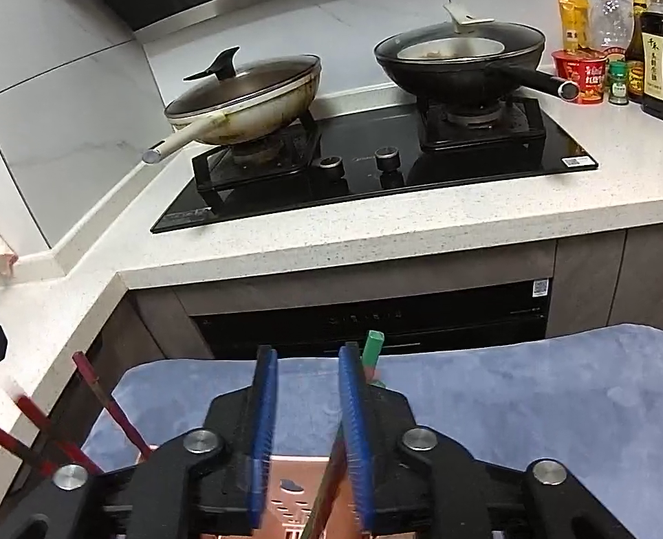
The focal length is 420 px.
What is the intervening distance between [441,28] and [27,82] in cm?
82.5

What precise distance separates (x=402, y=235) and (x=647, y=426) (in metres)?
0.373

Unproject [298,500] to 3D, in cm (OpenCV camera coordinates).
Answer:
(-2.1, 16.0, 26.4)

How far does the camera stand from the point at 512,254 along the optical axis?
555mm

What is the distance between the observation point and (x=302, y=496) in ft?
0.845

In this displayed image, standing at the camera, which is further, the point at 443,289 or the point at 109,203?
the point at 109,203

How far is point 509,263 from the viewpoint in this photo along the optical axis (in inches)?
22.25

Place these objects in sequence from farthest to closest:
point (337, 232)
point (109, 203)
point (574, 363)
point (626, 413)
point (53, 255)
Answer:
point (109, 203), point (53, 255), point (337, 232), point (574, 363), point (626, 413)

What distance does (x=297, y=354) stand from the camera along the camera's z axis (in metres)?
0.727

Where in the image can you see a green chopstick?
(370, 353)

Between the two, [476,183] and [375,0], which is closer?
[476,183]

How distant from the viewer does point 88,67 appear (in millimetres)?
749

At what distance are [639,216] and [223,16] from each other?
985 mm

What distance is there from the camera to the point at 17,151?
1.870 feet

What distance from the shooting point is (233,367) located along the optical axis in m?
0.492

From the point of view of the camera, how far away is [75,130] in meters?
0.718

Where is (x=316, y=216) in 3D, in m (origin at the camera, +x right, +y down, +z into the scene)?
(-0.022, -0.078, 0.625)

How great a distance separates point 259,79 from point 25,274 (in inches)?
23.12
